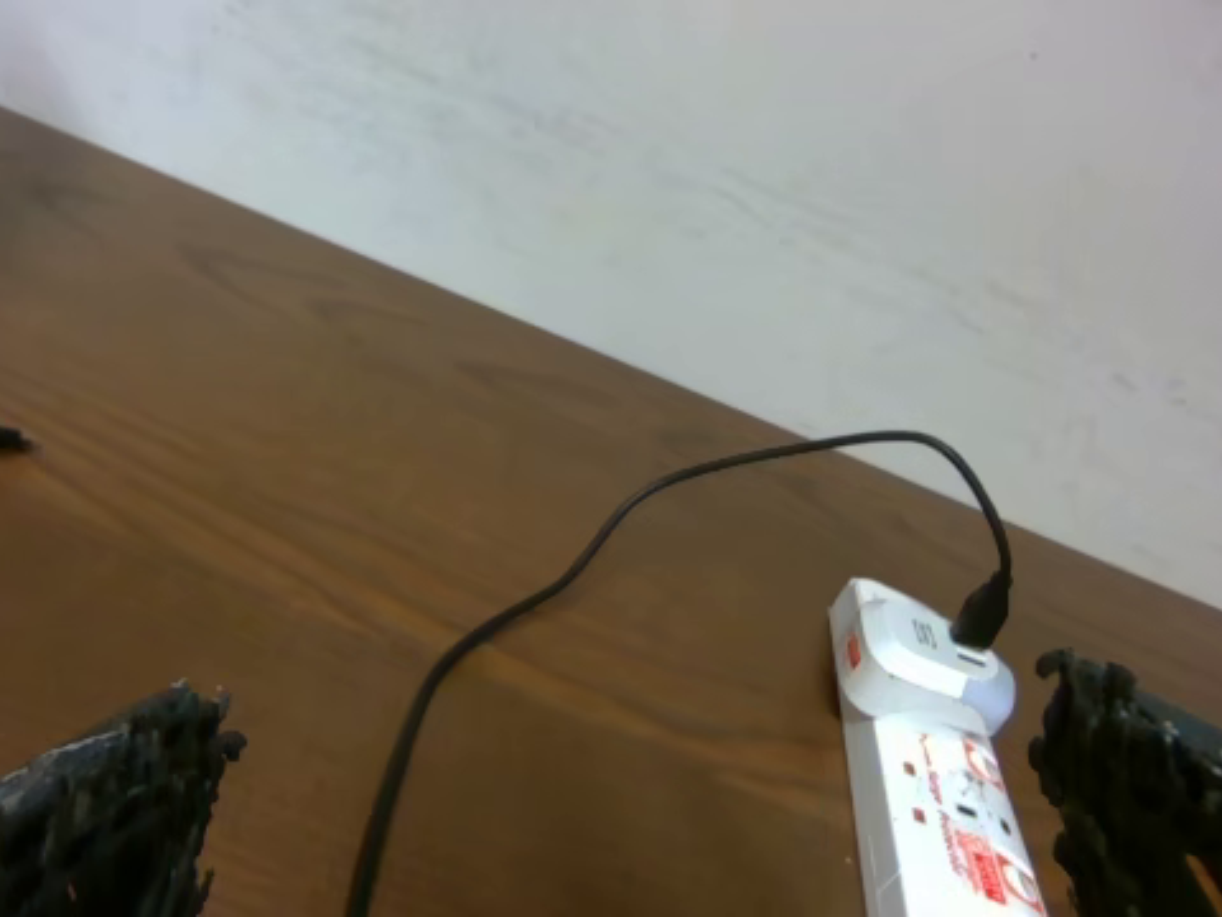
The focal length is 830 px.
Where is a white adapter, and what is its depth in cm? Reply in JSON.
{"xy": [925, 689], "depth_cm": 33.6}
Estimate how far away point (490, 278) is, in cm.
60.3
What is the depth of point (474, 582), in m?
0.362
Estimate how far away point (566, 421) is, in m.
0.511
